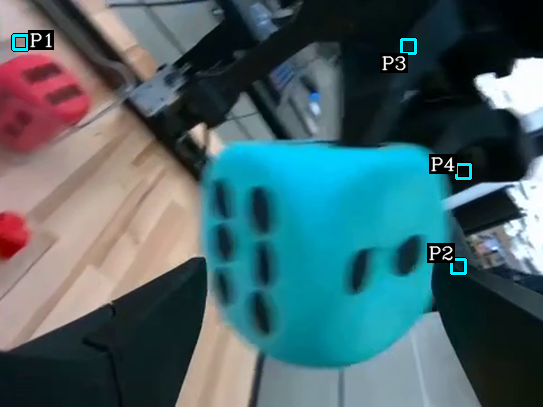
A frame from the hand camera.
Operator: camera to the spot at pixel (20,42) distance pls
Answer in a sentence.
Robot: The depth of the spot at pixel (20,42) is 0.515 m.
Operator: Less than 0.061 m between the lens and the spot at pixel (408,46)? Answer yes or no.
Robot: no
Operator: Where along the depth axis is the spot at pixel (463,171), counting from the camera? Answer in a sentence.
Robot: The spot at pixel (463,171) appears at a camera distance of 0.230 m.
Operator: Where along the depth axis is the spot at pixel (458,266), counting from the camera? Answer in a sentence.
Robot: Looking through the camera, the spot at pixel (458,266) is about 0.093 m away.
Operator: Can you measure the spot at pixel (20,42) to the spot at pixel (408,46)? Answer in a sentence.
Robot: The spot at pixel (20,42) and the spot at pixel (408,46) are 0.564 m apart.
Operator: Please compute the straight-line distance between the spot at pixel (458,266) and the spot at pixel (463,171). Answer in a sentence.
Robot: The estimated distance from the spot at pixel (463,171) to the spot at pixel (458,266) is 0.161 m.
